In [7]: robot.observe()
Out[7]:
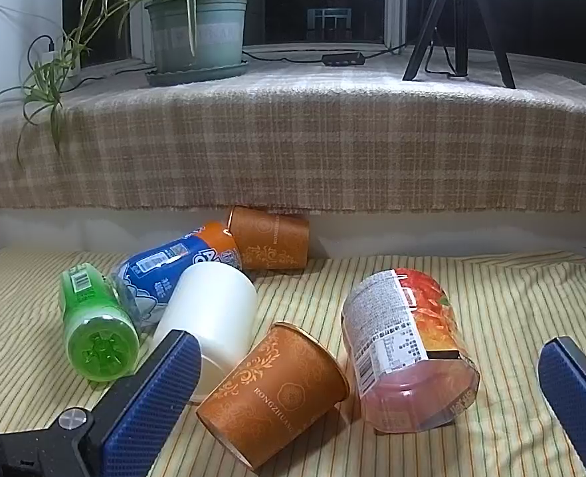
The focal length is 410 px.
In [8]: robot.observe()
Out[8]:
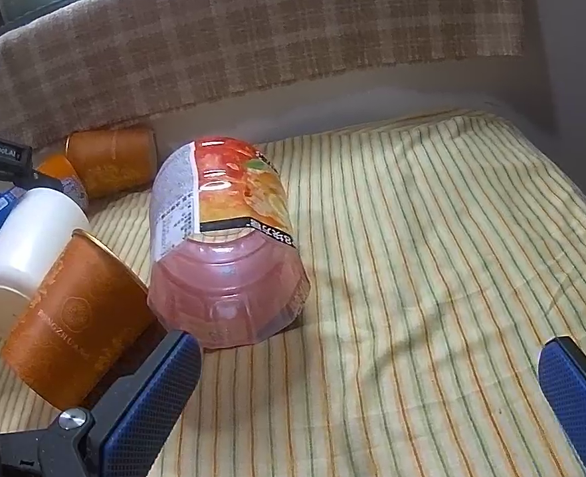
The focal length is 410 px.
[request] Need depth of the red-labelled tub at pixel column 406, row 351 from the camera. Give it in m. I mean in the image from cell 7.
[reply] 0.229
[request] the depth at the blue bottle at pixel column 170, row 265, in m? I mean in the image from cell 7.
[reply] 0.374
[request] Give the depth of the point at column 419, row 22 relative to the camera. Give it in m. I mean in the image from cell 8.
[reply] 0.332
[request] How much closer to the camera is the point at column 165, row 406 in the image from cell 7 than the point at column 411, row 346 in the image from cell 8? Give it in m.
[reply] 0.102
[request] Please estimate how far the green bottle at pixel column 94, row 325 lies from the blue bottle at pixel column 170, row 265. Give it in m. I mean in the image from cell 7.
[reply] 0.101
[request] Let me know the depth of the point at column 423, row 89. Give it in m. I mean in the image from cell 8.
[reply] 0.380
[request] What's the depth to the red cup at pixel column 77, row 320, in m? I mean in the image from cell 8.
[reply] 0.186
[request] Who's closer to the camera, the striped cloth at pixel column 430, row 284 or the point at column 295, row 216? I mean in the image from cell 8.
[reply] striped cloth at pixel column 430, row 284
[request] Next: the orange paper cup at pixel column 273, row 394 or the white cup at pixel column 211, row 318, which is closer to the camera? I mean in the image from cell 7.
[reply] orange paper cup
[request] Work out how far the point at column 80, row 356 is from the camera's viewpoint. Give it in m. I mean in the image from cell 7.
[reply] 0.293
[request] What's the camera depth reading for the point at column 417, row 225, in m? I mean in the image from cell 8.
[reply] 0.264
